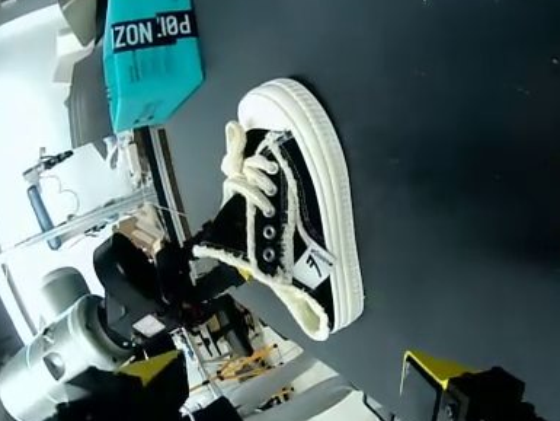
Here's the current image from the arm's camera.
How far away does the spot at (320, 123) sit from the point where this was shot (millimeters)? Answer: It's about 257 millimeters away.
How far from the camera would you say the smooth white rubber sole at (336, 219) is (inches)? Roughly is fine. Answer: It's roughly 11 inches from the lens.
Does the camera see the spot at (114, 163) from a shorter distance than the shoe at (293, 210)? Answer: no
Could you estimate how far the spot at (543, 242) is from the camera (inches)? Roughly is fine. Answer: Maybe 5 inches.
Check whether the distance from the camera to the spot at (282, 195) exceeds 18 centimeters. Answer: yes
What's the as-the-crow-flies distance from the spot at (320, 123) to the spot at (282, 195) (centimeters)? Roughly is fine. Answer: Roughly 7 centimeters.
